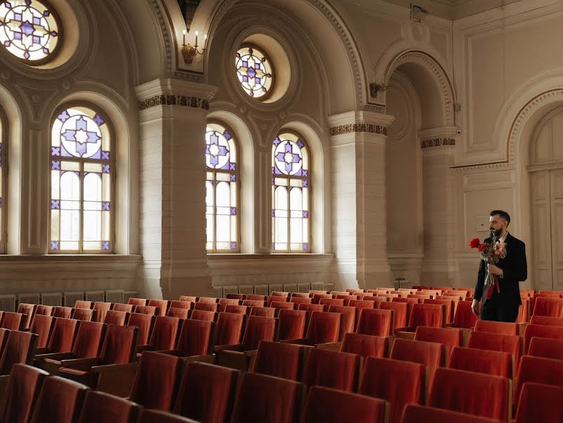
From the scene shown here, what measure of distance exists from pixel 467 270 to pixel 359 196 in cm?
361

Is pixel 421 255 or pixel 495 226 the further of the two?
pixel 421 255

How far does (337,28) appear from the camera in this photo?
15.4 meters

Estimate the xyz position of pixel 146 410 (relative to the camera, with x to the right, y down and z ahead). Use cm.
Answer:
(-60, 89, 309)

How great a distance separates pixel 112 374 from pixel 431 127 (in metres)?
13.7

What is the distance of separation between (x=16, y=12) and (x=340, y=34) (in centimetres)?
682

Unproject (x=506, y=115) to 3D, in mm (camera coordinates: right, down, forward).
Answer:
(5376, -2297, 16362)

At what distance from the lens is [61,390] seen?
142 inches

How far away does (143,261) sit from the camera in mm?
13000

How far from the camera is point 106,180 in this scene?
13.2 m

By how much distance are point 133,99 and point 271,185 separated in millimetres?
3714

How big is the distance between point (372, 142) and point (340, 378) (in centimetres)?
1192

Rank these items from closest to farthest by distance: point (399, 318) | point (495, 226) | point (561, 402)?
point (561, 402), point (495, 226), point (399, 318)

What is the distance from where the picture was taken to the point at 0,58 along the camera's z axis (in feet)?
39.1

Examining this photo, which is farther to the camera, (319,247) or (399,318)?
(319,247)

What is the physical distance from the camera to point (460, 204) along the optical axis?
1730 cm

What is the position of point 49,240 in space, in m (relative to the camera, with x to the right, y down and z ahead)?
(-4.14, 0.52, 12.36)

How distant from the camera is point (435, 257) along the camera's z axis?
17372mm

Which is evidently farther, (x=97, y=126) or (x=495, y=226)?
(x=97, y=126)

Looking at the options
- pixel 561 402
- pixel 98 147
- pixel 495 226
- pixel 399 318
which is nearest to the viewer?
pixel 561 402

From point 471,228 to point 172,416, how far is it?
1499 centimetres

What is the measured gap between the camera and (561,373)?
4027 millimetres

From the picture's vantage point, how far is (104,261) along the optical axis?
12605mm
